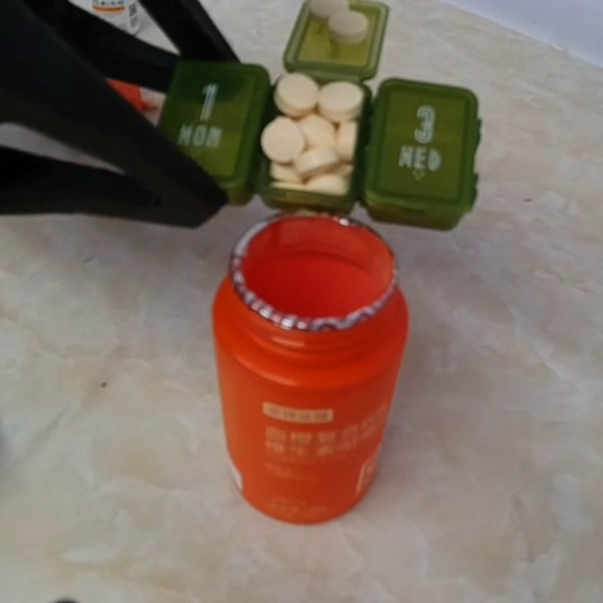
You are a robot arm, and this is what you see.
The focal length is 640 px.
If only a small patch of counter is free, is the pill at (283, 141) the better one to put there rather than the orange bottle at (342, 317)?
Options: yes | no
yes
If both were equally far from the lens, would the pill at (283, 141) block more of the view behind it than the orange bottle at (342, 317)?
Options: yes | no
no
